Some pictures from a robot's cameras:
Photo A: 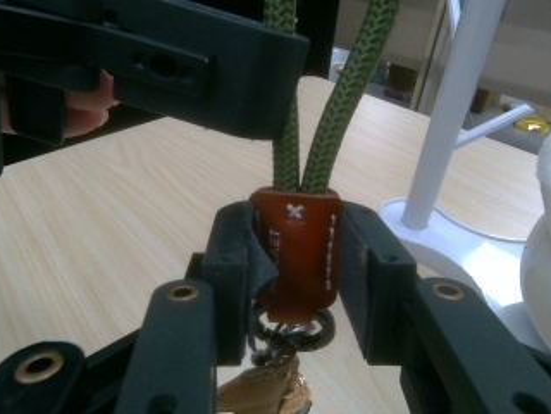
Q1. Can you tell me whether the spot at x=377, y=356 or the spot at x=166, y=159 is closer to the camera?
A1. the spot at x=377, y=356

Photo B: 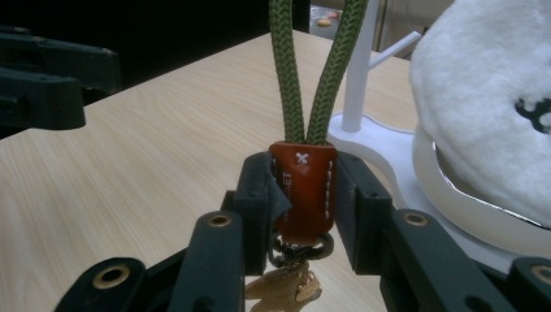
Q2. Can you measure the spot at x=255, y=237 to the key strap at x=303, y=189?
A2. 2.5 cm

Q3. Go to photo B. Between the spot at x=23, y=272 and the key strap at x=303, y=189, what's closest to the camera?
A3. the key strap at x=303, y=189

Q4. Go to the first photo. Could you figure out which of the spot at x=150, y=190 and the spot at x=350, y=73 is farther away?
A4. the spot at x=150, y=190

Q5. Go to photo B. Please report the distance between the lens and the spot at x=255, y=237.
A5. 7.5 cm

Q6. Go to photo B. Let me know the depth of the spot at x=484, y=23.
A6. 15.6 cm

